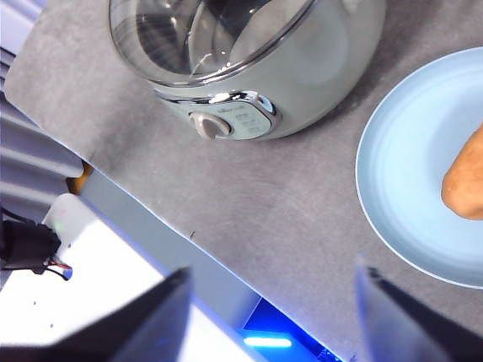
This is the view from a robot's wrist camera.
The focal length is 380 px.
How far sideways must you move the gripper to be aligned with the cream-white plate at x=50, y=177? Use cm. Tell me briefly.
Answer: This photo doesn't show any cream-white plate.
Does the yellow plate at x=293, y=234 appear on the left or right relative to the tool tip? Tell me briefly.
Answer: This image doesn't seem to have a yellow plate in it.
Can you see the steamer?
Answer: yes
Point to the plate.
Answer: x=405, y=194
